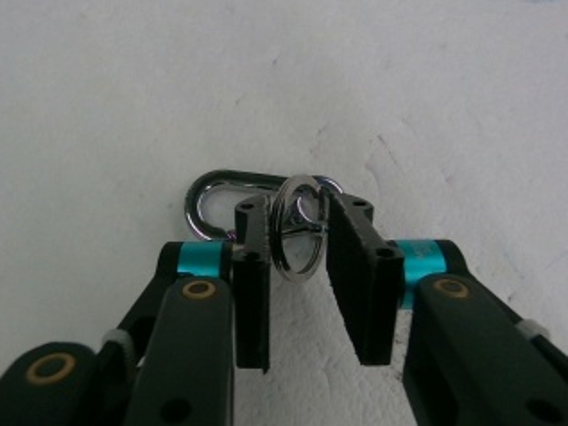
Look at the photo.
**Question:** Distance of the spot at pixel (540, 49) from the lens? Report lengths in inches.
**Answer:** 5.7

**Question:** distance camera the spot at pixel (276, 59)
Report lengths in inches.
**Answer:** 5.1

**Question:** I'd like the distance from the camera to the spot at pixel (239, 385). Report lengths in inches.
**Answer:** 4.4

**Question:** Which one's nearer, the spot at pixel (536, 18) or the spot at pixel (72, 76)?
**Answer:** spot at pixel (72, 76)

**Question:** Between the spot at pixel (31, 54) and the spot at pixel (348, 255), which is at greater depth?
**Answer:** spot at pixel (31, 54)

